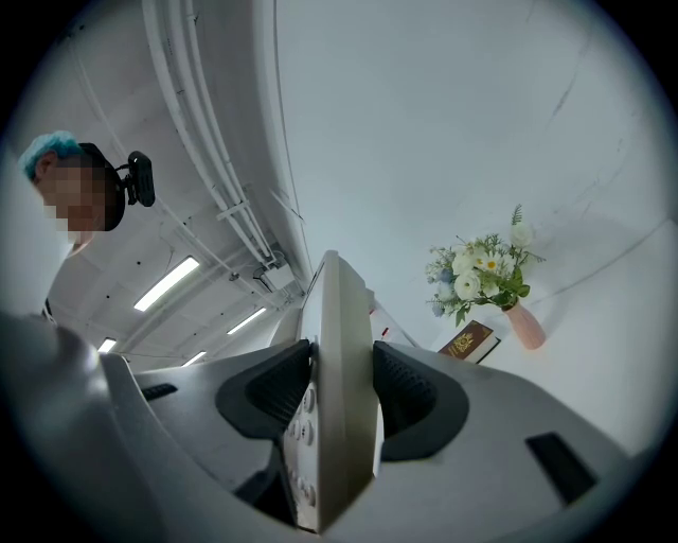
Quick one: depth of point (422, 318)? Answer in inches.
approx. 32.0 in

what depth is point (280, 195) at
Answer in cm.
approx. 163.7 cm

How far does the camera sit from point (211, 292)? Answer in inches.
approx. 120.2 in

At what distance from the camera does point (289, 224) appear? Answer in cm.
approx. 197.3 cm

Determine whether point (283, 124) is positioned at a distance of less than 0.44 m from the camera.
no

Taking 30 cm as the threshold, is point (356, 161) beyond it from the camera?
yes

